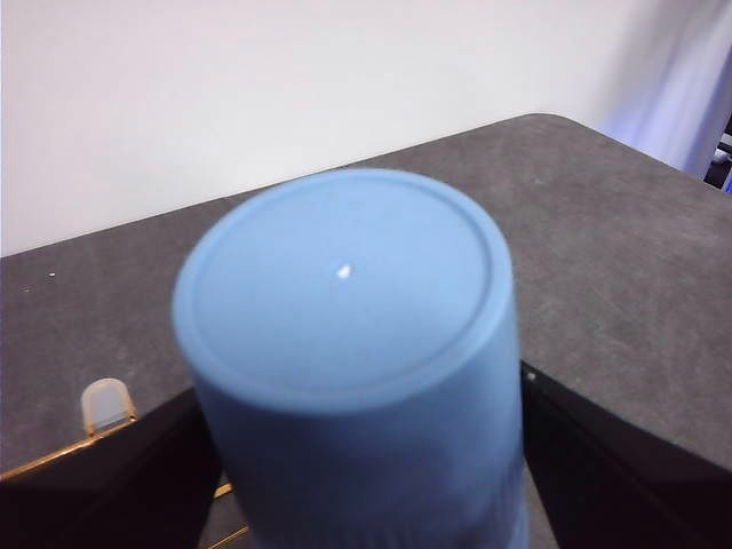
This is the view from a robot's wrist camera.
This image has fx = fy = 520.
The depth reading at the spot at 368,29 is 23.7 inches.
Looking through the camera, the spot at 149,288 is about 20.7 inches away.
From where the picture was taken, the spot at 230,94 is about 22.1 inches away.
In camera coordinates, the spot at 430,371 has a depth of 2.9 inches.
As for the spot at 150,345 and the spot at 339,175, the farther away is the spot at 150,345.
